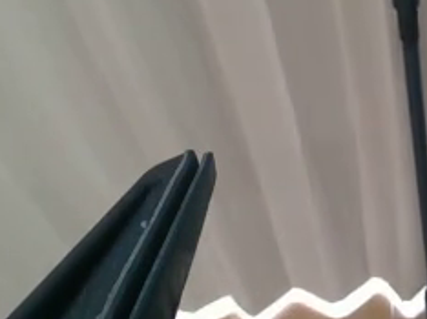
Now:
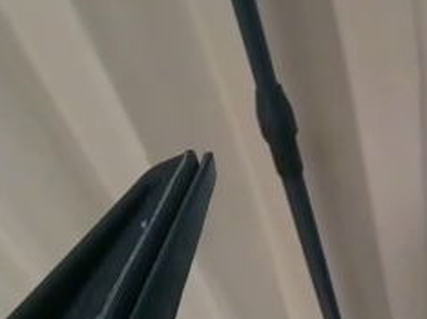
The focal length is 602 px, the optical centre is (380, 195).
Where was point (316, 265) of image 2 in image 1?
[418, 125]
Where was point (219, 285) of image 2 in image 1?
[316, 175]
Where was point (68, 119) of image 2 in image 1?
[213, 21]
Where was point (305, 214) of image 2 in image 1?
[416, 77]
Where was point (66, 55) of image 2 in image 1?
out of view
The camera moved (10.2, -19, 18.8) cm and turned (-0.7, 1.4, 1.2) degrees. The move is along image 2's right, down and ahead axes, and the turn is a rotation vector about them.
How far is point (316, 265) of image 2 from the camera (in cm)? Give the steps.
Same point in image 1: (418, 125)
Lens distortion: small
Without the rotation = (418, 125) rotated by (0.7, -1.4, -1.2) degrees = (402, 117)
Parallax in y = 117 − 265 = -148 px
Pixels from centre = 117 − 195 = -78 px
Depth = (focal length × move down − pixels from centre × move ahead) / parallax = (602 × (-19) − (-78) × 18.8) / (-148) = (-11438 − (-1466.4)) / (-148) = -9971.6 / (-148) = 67.4 cm
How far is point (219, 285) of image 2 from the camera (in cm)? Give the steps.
Same point in image 1: (316, 175)
Lens distortion: small
Without the rotation = (316, 175) rotated by (0.7, -1.4, -1.2) degrees = (301, 169)
Parallax in y = 169 − 285 = -116 px
Pixels from centre = 169 − 195 = -26 px
Depth = (focal length × move down − pixels from centre × move ahead) / parallax = (602 × (-19) − (-26) × 18.8) / (-116) = (-11438 − (-488.8)) / (-116) = -10949.2 / (-116) = 94.4 cm
